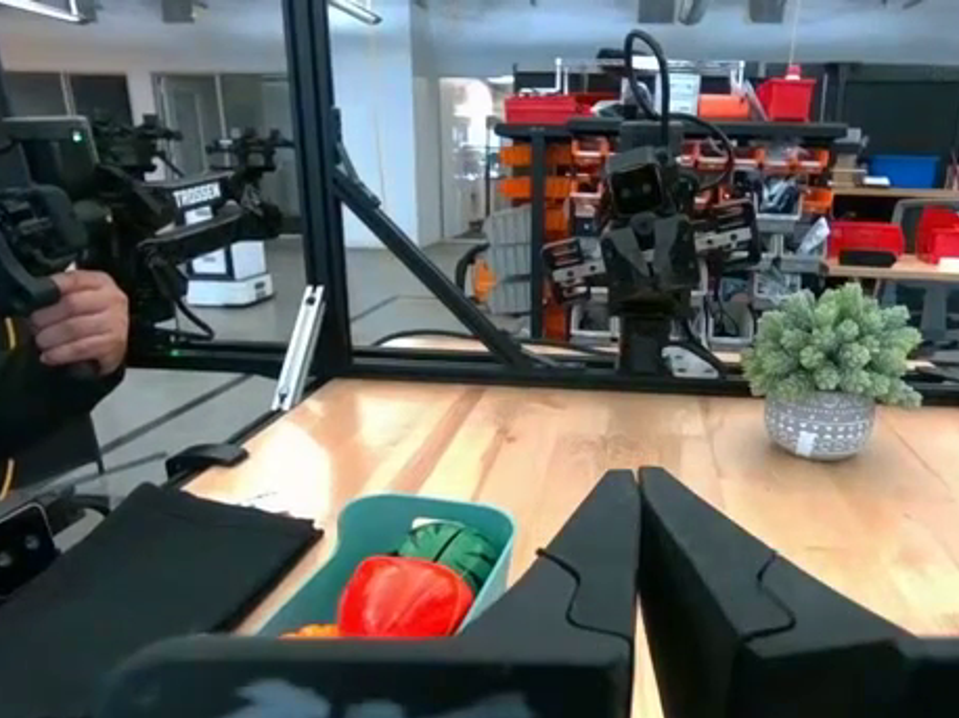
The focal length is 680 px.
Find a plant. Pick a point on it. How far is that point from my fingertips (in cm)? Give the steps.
Where the fingertips would meet: pixel (632, 493), depth: about 10.9 cm
Plant: pixel (836, 342), depth: about 53.5 cm
Ahead = object depth - fingertip depth = 53.5 - 10.9 = 42.6 cm
Right of the fingertips: about 20.4 cm
Down from the fingertips: about -4.7 cm
Straight-line distance = sqrt(ahead^2 + right^2 + down^2) = sqrt(42.6^2 + 20.4^2 + (-4.7)^2) = 47.5 cm
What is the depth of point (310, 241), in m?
0.73
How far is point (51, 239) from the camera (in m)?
0.55
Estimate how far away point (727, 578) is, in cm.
6.7
